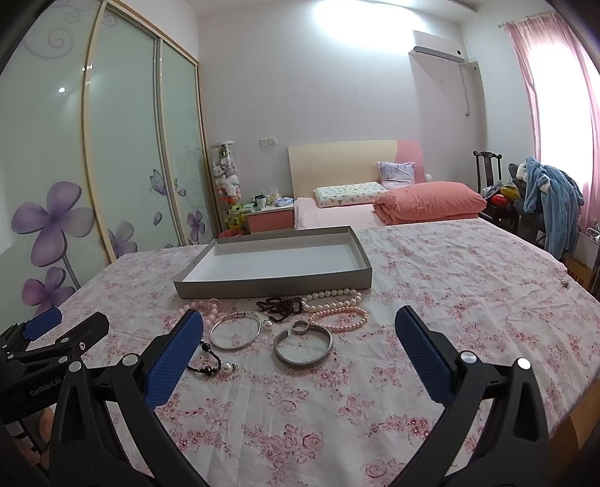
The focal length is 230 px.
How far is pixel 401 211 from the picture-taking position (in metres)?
1.233

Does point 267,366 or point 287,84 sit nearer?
point 267,366

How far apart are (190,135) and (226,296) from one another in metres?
2.110

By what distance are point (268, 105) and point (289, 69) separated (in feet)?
1.602

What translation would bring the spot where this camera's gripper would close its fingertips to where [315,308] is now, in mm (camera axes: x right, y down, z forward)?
(20, 52, 173)

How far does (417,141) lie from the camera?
223.2 centimetres

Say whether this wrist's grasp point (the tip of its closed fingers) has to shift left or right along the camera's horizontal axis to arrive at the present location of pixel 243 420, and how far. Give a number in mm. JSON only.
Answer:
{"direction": "left", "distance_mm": 52}

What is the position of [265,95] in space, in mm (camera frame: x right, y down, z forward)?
(-364, -1560, 2072)

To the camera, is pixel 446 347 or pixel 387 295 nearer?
pixel 446 347

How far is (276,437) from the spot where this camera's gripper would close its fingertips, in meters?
0.130

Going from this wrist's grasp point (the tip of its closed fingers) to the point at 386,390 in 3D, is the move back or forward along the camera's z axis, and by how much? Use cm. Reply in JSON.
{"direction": "forward", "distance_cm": 4.6}

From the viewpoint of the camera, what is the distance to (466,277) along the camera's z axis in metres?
0.316

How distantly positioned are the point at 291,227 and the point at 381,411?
2.085 m

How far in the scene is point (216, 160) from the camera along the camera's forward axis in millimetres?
2146

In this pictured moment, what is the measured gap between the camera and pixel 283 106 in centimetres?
212.2

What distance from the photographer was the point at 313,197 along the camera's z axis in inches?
93.10

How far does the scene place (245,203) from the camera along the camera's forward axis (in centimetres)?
246.4

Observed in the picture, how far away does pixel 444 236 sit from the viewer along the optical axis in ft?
1.582

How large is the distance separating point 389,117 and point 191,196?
2.213 metres

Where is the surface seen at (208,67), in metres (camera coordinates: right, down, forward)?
(-1.031, -1.978, 1.900)

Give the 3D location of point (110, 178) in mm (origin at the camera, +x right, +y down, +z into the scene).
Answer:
(-1027, -353, 905)

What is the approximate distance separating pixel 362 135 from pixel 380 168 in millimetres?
420

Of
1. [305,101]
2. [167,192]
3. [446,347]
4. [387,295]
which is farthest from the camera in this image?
[305,101]

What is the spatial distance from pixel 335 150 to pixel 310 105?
1.857ft

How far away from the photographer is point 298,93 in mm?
2069

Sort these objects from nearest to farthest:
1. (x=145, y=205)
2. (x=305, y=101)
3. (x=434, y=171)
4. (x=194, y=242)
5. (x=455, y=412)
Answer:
(x=455, y=412)
(x=145, y=205)
(x=194, y=242)
(x=305, y=101)
(x=434, y=171)

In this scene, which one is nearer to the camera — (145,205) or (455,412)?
(455,412)
